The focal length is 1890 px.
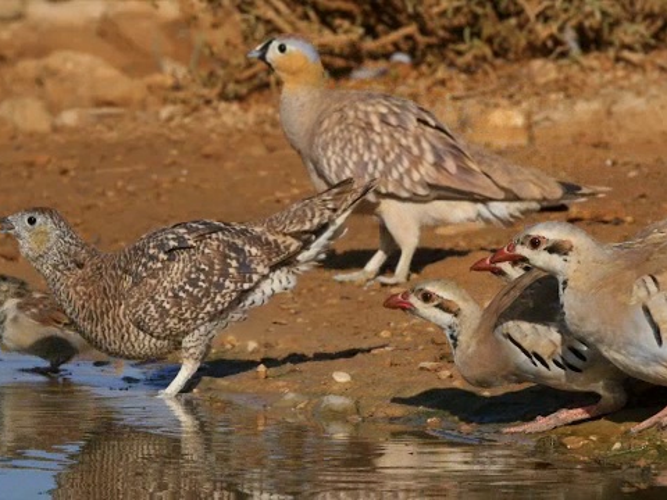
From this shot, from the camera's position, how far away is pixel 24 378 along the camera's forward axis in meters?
11.1

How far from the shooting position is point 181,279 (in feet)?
33.1

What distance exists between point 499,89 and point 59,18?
5.65 meters

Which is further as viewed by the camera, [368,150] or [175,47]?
[175,47]

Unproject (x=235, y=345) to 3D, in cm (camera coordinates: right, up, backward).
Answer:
(-59, -58, -1146)

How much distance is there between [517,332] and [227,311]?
2400 mm

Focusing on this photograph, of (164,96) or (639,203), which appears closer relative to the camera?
(639,203)

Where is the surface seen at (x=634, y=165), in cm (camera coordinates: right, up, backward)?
(237, 66, -1485)

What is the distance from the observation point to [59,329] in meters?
11.3

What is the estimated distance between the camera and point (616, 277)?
788 centimetres

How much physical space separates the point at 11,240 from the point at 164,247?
4347 millimetres

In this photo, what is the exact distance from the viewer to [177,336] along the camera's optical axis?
1017 centimetres

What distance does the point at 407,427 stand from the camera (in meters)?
9.12

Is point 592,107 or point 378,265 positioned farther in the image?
point 592,107

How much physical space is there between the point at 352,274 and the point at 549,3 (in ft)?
15.7

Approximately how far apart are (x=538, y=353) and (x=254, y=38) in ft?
31.5

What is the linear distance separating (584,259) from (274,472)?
159 centimetres

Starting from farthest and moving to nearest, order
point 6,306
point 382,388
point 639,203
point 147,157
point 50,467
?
1. point 147,157
2. point 639,203
3. point 6,306
4. point 382,388
5. point 50,467

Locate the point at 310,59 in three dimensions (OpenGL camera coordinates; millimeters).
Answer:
(-162, 1349, -13337)

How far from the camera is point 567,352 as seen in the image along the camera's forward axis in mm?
8220

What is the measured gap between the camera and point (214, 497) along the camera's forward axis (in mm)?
7585

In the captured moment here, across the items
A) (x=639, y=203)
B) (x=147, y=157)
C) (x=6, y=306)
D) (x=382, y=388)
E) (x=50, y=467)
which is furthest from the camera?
(x=147, y=157)

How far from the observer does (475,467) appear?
8.00 metres
